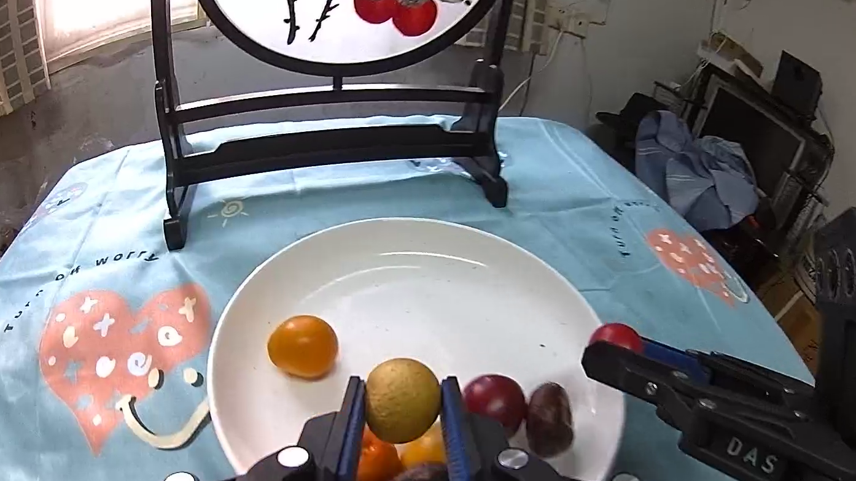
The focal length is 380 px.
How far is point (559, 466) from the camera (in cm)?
18.9
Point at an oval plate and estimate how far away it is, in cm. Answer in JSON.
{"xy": [401, 264], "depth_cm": 29.7}
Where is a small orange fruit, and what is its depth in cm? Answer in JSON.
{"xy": [303, 345], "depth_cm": 20.9}
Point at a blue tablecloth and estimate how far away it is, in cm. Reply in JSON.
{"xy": [94, 196], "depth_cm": 34.8}
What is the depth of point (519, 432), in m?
0.205
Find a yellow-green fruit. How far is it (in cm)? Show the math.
Position in the image: (403, 399)
Edge pixels: (402, 357), (404, 443)
Apparent size = √((404 - 402)² + (443 - 357)²) = 86 px
True size ≈ 2.7 cm
Depth = focal length × true size / apparent size = 380 × 2.7 / 86 = 11.9 cm
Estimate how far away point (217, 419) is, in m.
0.168
